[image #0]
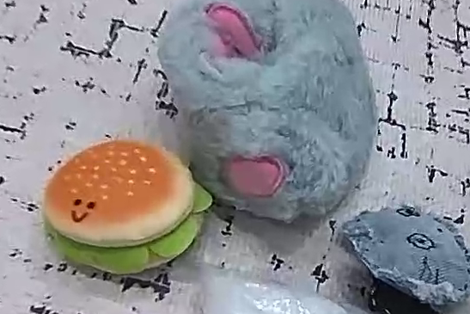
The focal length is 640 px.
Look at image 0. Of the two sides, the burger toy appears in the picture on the left.
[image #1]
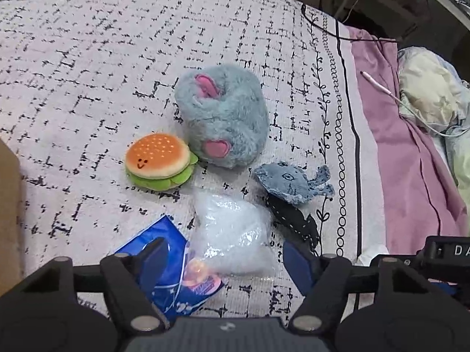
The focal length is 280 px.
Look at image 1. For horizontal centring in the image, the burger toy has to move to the right.
